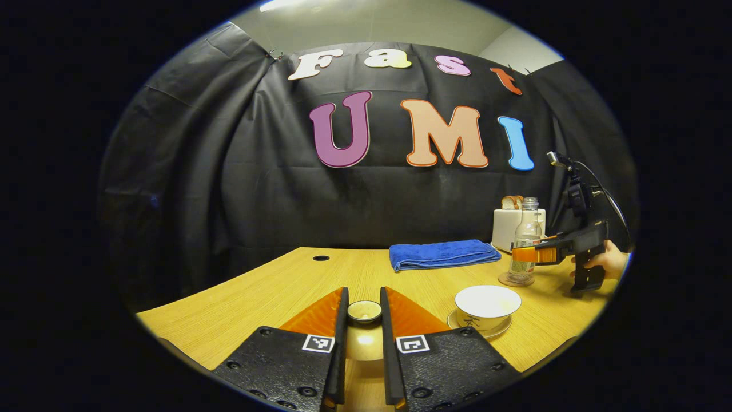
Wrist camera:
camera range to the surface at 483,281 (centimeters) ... 30.7
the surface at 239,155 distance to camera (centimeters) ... 51.8
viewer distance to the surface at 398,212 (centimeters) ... 64.1
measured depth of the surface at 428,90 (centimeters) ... 59.6
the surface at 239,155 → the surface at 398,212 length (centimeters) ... 62.6
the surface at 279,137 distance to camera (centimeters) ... 63.9
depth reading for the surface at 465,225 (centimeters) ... 61.4
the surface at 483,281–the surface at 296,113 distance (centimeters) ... 92.2
